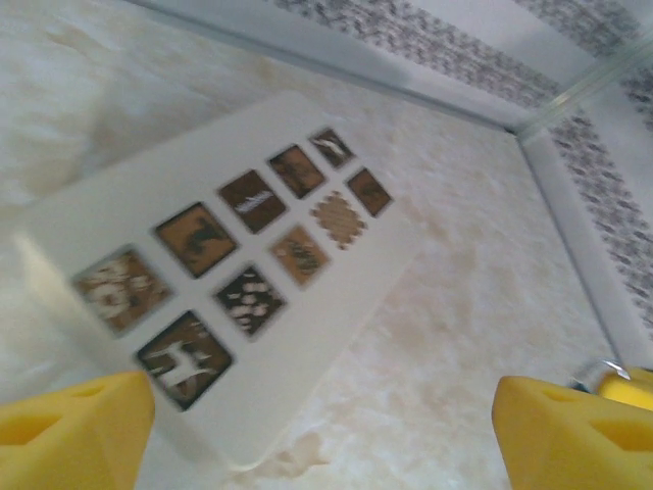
From the camera, how far is the surface at (260, 26)? about 48.9 centimetres
Tell me whether the surface at (267, 142) is closer to the camera than the surface at (453, 159). yes
Distance from camera to the surface at (485, 40): does it exceed 150 centimetres? no
